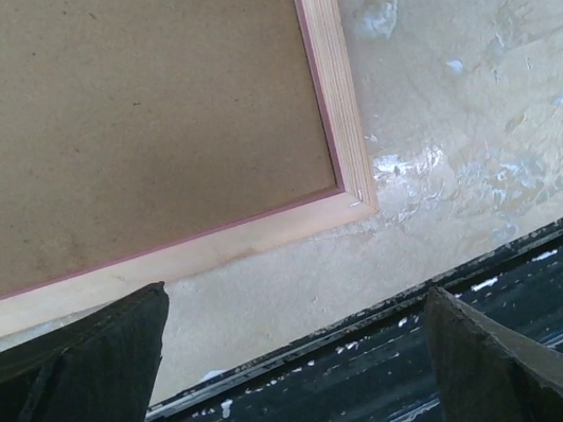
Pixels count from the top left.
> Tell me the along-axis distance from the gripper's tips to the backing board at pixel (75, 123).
69 mm.
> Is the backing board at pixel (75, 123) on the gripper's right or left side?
Left.
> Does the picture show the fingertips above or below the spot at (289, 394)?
Above.
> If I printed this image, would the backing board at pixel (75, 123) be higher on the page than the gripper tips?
Yes.
